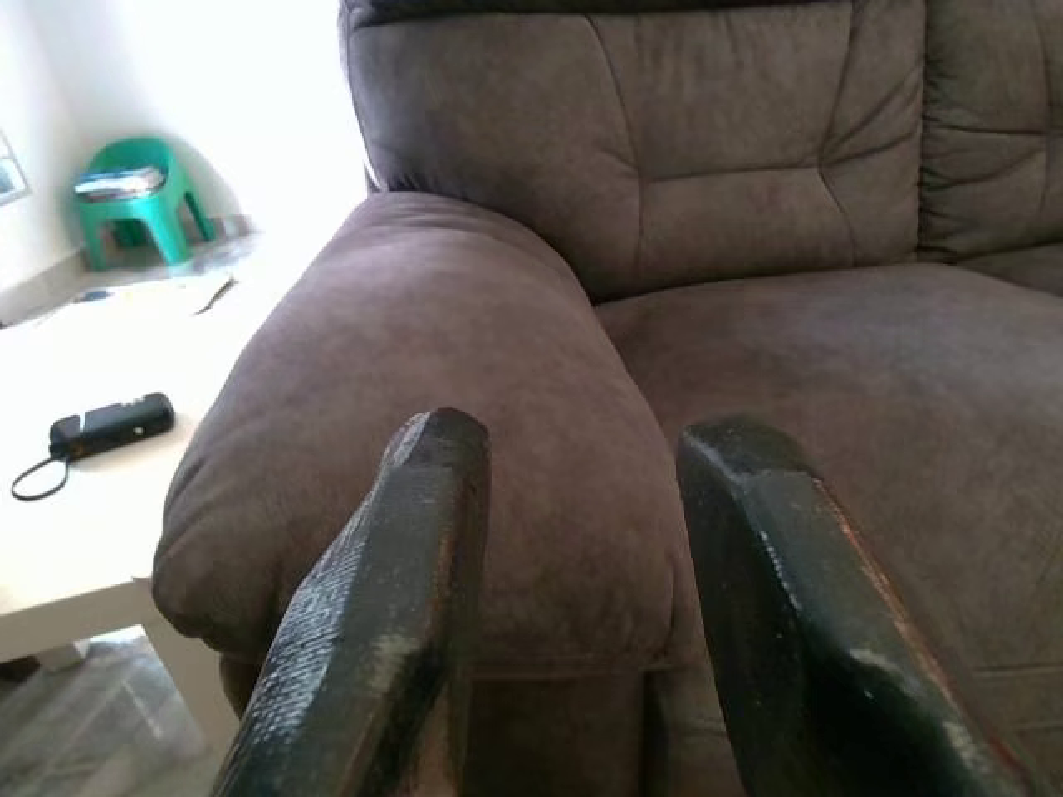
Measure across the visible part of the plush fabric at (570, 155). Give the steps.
Real size ≈ 65.0 cm
Edges: (370, 163), (918, 143)
Size in pixels = sqrt((918 - 370)^2 + (163 - 143)^2) = 548 px
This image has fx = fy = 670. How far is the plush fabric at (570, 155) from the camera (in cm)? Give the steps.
Depth = focal length * real size / size in pixels = 670 * 65.0 / 548 = 79.5 cm
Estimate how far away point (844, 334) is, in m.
0.582
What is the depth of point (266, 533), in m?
0.262
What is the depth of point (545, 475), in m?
0.293
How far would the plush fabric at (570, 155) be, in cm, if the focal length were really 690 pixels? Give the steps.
Depth = focal length * real size / size in pixels = 690 * 65.0 / 548 = 81.8 cm
